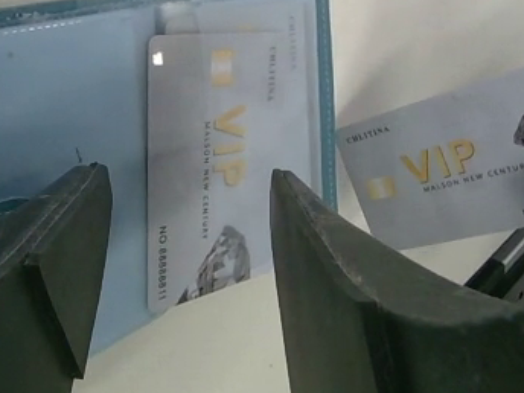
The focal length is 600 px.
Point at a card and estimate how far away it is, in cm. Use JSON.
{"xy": [448, 166], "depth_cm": 21.6}
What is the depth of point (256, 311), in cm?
23.3
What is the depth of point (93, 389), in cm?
18.7
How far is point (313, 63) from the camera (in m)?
0.217
